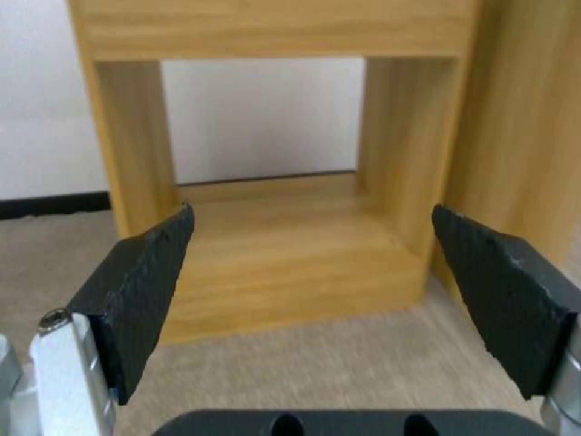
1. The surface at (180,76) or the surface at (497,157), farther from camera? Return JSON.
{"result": "surface at (180,76)"}
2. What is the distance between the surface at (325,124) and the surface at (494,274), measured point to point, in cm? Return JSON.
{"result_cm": 95.0}
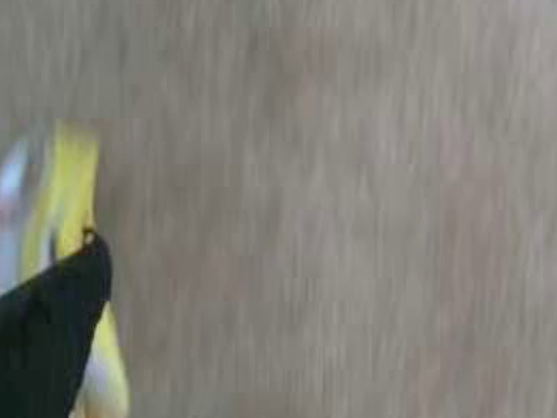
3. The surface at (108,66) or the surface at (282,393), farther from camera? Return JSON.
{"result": "surface at (108,66)"}
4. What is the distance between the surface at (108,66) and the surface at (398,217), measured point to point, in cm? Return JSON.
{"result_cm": 14.0}
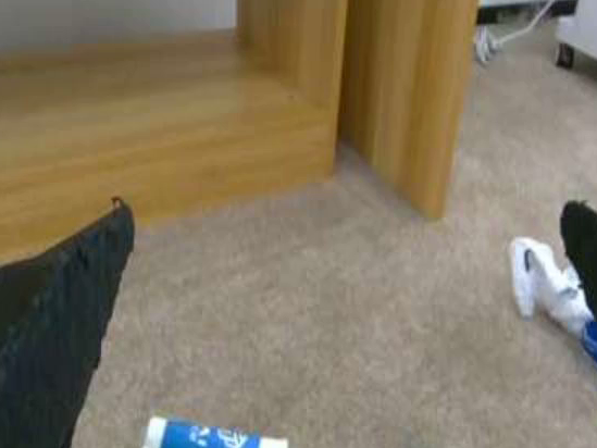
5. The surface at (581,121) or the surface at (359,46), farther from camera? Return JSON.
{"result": "surface at (581,121)"}
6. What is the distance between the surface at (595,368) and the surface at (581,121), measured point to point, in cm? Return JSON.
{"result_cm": 69.3}
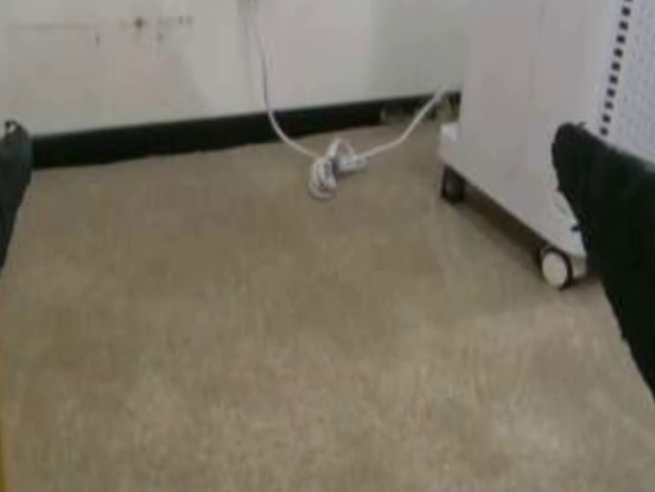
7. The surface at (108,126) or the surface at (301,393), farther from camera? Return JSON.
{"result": "surface at (108,126)"}
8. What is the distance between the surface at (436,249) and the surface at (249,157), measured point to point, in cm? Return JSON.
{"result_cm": 40.7}
